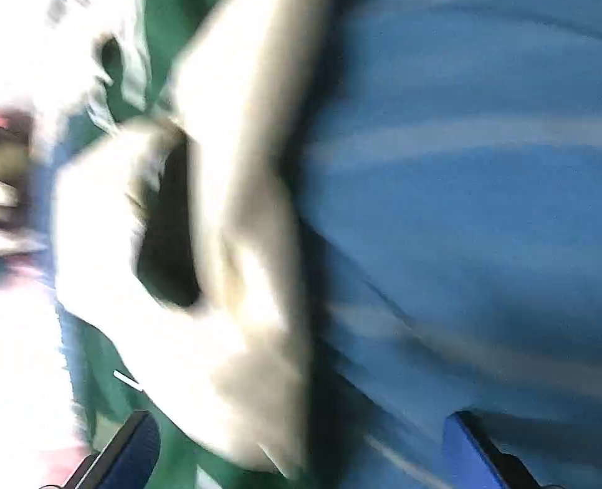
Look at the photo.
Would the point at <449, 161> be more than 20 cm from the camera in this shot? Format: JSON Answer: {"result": false}
